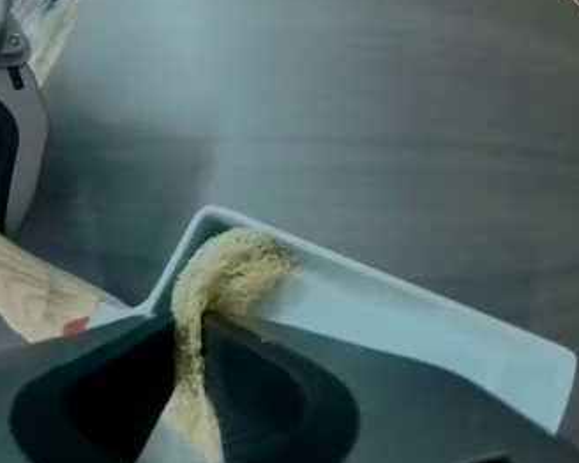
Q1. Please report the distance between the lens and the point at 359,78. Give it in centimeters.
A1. 18.1

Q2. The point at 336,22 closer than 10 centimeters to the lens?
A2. no

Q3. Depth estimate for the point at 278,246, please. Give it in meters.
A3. 0.128

